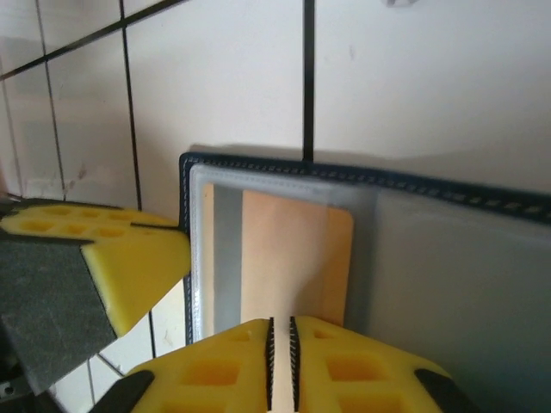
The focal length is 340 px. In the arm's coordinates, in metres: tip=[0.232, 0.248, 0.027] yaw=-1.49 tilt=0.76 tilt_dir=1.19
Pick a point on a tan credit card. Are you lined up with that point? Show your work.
Tan credit card: pixel (293, 258)
Spot straight below the gripper: (315, 314)
Error right in the image ≈ -0.008 m
Error up in the image ≈ 0.017 m
Image right, in the arm's axes = (cos(yaw), sin(yaw)) = (cos(-1.49), sin(-1.49)) = (0.081, -0.997)
Image up, in the arm's axes = (-sin(yaw), cos(yaw)) = (0.997, 0.081)
Move = error right · image right + error up · image up = -0.008 · (0.081, -0.997) + 0.017 · (0.997, 0.081) = (0.016, 0.009) m
New position = tip + move = (0.232, 0.248) + (0.016, 0.009) = (0.248, 0.257) m
Length of the move = √(0.016² + 0.009²) = 0.018 m
Lined up (within 0.02 m)? 0.018 < 0.02, so yes
